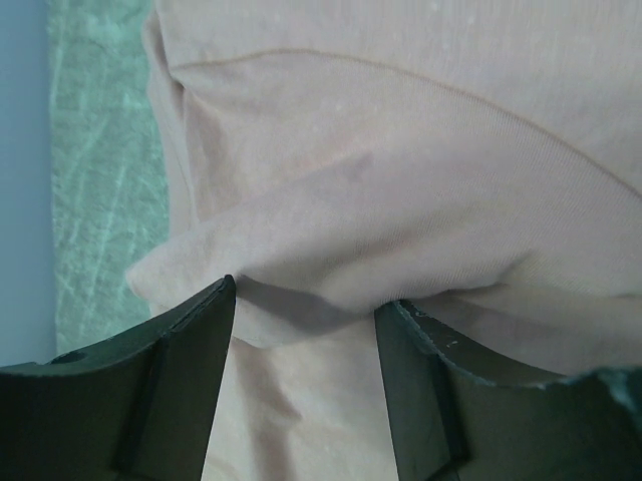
Depth-wise, the surface at (133, 229) exceeds the surface at (175, 419) by 18.2 centimeters.
Between the surface at (457, 185) and the surface at (164, 47), the nearer to the camera turns out to be the surface at (457, 185).
The camera sees the surface at (146, 170) at a depth of 25.4 centimeters.
The real-world distance between the surface at (190, 415) and the surface at (436, 175) is approximately 10.2 centimeters.
The surface at (133, 229) lies at a distance from the surface at (146, 170) of about 4.6 centimeters.
The depth of the surface at (190, 415) is 10.1 centimeters.
